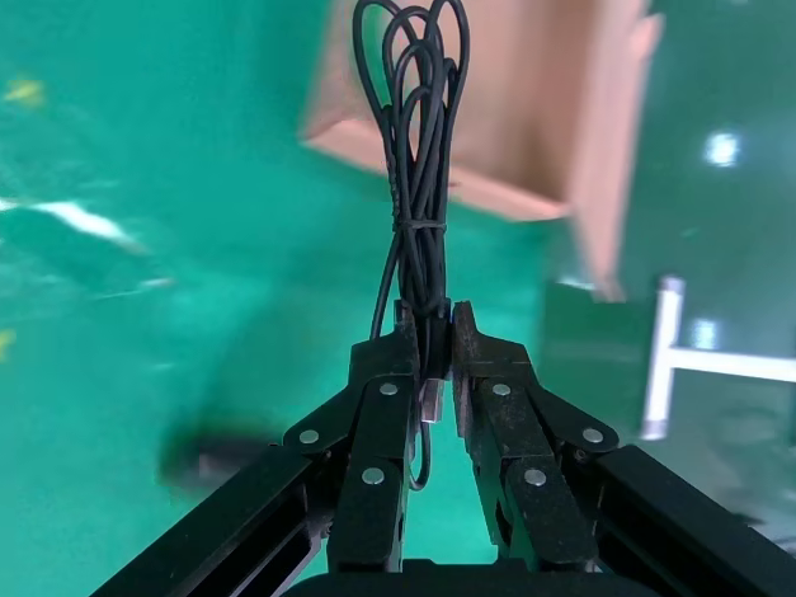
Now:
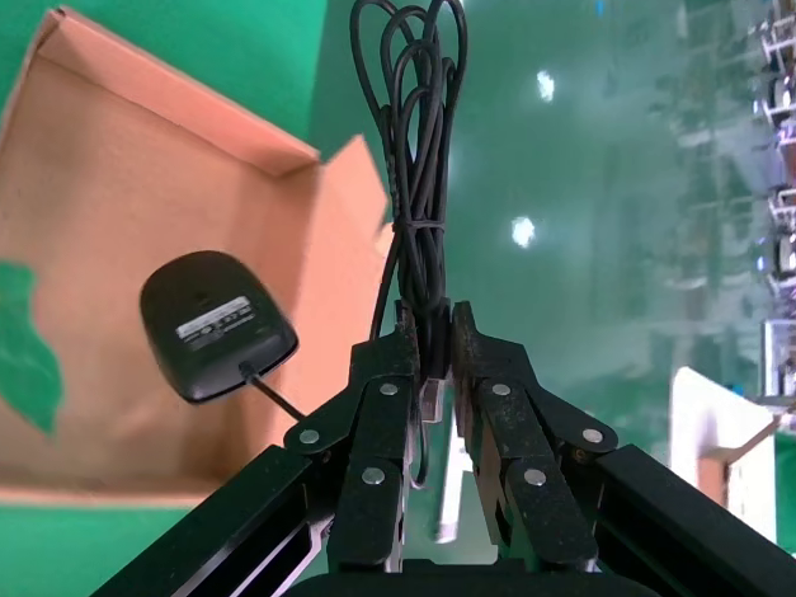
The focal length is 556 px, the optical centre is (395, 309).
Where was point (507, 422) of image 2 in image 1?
on the gripper
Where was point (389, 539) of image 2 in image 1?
on the gripper
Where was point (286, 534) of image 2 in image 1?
on the gripper
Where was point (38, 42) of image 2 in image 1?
out of view
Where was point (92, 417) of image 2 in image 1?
hidden
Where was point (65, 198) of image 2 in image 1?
out of view
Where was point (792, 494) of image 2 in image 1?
out of view
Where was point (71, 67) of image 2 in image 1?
out of view
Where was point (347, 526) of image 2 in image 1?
on the gripper
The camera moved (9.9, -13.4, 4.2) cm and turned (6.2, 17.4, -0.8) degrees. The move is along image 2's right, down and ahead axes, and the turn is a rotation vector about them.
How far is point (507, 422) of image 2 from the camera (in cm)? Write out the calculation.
Match in image 1: it moves with the camera, so can't triangulate
Depth by eye ~ 10.2 cm
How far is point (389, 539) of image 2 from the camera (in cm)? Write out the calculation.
Match in image 1: it moves with the camera, so can't triangulate
Depth by eye ~ 7.7 cm
